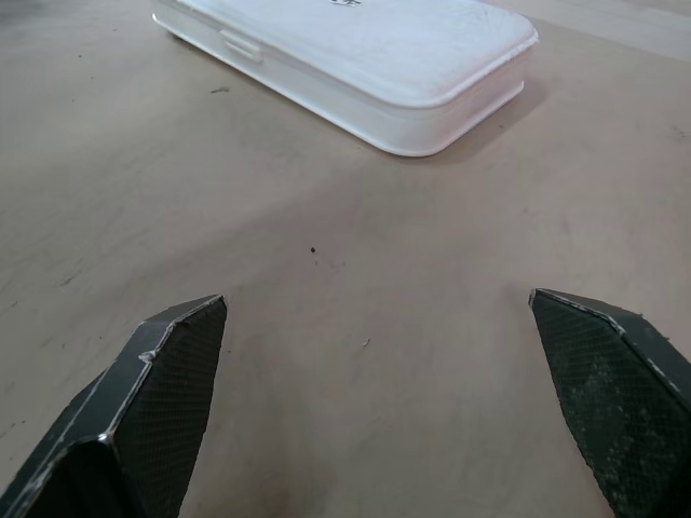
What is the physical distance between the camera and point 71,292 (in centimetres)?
11.9

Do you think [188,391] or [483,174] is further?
[483,174]

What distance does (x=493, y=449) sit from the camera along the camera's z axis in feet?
0.30

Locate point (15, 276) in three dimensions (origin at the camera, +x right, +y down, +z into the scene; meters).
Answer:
(-0.095, 0.005, 0.123)

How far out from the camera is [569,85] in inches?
7.56

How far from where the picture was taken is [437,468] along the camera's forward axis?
0.09 m

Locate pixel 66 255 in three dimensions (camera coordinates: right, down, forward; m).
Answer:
(-0.083, -0.001, 0.128)

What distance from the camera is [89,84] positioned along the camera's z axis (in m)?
0.20

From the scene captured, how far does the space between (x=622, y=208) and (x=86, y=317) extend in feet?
0.54

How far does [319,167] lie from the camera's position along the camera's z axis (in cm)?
15.6

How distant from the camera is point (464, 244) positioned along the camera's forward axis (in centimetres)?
12.9

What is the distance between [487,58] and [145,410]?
0.15 m

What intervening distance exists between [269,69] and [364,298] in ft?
0.36

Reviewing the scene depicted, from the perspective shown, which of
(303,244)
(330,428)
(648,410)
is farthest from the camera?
(303,244)

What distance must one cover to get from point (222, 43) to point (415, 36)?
0.278 feet

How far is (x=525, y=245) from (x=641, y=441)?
7.3cm

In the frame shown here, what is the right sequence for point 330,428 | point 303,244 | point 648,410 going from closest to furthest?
point 648,410 < point 330,428 < point 303,244

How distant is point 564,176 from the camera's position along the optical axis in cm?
15.1

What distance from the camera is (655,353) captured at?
0.07 m

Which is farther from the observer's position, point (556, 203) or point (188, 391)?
point (556, 203)

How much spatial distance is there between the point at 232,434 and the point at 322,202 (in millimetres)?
79

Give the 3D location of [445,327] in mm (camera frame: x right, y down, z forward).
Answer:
(27, 18, 110)

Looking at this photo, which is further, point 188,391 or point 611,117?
point 611,117
